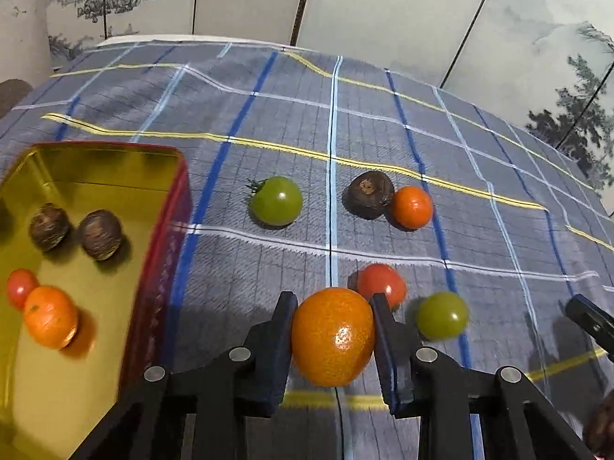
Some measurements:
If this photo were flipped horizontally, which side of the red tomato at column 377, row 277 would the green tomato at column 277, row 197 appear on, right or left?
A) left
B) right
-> B
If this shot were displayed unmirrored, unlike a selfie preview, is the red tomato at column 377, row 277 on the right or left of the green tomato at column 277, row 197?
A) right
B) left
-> A
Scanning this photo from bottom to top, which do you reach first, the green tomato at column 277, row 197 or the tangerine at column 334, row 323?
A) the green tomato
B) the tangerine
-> B
